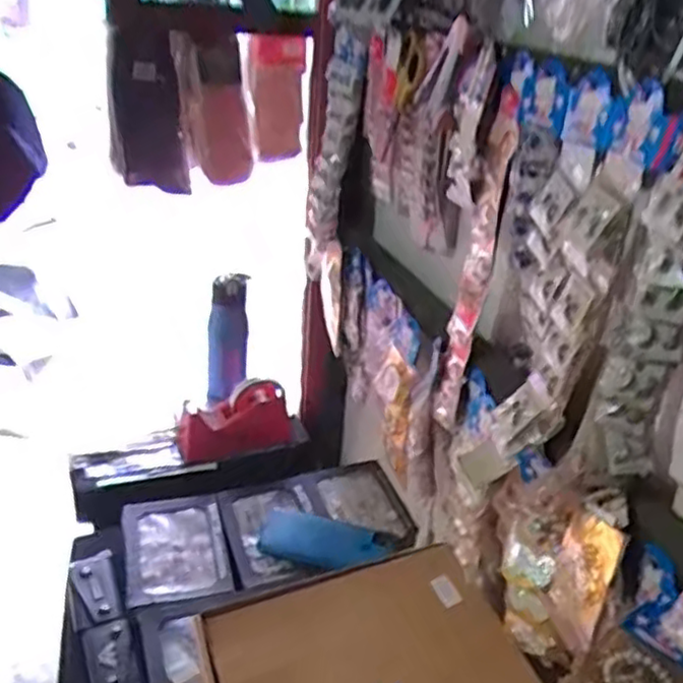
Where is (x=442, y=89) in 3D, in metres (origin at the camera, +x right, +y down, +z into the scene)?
(0.086, -0.214, 0.611)

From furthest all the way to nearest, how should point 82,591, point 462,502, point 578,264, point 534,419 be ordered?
point 82,591 > point 462,502 > point 534,419 > point 578,264

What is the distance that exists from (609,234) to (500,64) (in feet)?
0.58

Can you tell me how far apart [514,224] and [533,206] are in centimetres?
3.2

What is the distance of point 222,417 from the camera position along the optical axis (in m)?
1.03

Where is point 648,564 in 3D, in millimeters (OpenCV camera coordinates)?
(193, 140, 449)

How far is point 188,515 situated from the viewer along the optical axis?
0.92m

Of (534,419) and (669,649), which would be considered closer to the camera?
(669,649)

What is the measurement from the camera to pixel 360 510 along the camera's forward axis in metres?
0.95

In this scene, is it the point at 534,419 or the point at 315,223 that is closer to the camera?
the point at 534,419

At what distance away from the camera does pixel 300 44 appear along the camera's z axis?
3.600 ft

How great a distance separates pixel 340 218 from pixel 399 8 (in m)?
0.25

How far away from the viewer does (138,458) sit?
1.04m

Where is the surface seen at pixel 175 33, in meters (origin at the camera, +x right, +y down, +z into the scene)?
(-0.229, -0.424, 0.986)

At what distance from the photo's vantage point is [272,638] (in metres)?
0.63

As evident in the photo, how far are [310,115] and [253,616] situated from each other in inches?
32.75

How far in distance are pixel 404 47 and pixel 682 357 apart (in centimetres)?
41.2

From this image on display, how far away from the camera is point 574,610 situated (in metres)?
0.47

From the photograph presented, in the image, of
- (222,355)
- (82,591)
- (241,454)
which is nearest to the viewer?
(82,591)

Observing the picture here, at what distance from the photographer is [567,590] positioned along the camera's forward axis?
48.2 cm

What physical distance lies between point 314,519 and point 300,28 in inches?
28.25

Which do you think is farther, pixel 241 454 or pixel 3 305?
pixel 3 305

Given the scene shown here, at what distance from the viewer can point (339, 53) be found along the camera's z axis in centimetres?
84.6
